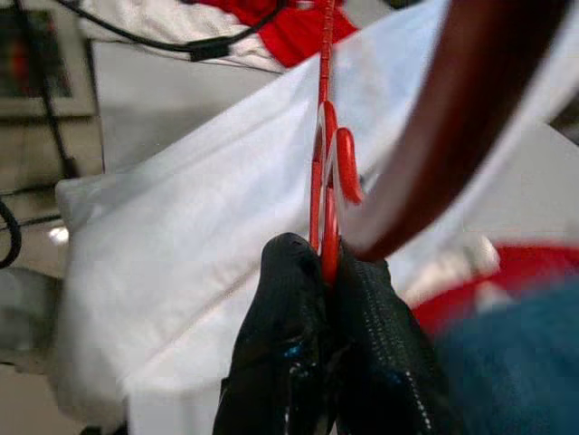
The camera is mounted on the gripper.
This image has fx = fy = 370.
Input: Compared with the point at (317, 306), is the point at (194, 33) closer to the camera? (yes/no)
Output: no
Input: What's the camera depth reading for the point at (100, 58)? In centimeters, please. Number only.
Output: 45.6
Input: Which of the point at (181, 406) and the point at (465, 29) is at the front, depth-wise?
Output: point at (465, 29)
Input: Which lies at the greater depth: the point at (433, 91) or the point at (270, 58)?
Output: point at (270, 58)
